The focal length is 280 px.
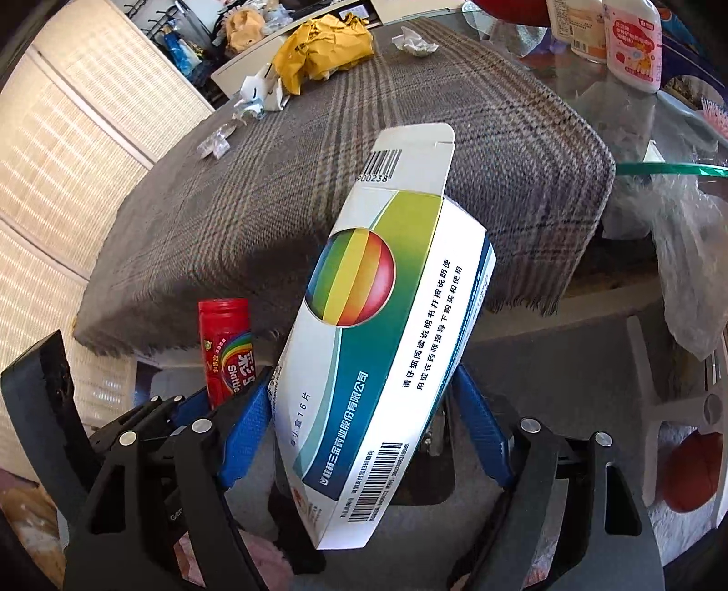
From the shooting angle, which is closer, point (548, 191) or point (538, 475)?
point (538, 475)

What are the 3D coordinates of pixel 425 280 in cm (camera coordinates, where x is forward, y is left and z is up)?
(8.1, -1.8, 0.6)

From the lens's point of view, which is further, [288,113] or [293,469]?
[288,113]

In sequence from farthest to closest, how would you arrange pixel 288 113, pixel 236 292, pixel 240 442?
pixel 288 113 > pixel 236 292 > pixel 240 442

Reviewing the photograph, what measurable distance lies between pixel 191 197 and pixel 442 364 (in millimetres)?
310

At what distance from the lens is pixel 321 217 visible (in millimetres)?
148

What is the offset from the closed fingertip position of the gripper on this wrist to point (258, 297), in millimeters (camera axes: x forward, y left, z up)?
(93, 89, 38)

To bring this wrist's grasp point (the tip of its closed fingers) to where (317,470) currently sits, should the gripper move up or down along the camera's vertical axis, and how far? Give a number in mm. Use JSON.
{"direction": "down", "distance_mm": 20}

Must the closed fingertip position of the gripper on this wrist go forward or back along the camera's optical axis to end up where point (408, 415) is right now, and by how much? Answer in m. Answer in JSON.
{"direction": "back", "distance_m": 0.049}

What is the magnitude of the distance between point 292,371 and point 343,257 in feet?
0.137

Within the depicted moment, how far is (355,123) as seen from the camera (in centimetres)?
17.9

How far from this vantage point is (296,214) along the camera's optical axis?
15.6 cm

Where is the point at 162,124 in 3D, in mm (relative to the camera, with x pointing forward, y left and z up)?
(726, 795, 691)

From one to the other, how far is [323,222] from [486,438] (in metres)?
0.128

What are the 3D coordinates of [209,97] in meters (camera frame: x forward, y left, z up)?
(1.382, 1.098, 1.445)

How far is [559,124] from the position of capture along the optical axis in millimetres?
108

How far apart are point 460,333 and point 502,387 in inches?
15.09

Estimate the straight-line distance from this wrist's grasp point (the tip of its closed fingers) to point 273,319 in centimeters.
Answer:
16.9

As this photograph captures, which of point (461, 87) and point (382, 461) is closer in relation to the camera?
point (382, 461)

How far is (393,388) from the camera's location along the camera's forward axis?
79mm

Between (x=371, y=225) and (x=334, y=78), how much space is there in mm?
292

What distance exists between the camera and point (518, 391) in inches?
14.95

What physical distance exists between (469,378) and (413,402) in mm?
26

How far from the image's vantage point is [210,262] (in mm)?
180

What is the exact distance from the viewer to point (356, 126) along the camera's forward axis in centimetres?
17.7

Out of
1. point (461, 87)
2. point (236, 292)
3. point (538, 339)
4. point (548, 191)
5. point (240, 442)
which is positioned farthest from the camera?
point (538, 339)

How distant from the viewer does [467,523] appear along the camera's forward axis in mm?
327
